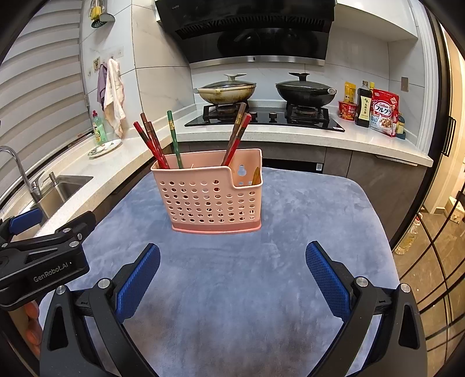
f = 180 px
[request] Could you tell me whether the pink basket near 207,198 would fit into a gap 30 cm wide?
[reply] Yes
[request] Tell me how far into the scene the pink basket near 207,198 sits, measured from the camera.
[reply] 30.4 cm
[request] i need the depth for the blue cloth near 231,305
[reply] 23.4 cm
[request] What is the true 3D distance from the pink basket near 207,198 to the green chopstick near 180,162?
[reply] 8.9 cm
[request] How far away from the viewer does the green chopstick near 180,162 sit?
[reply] 32.5 cm
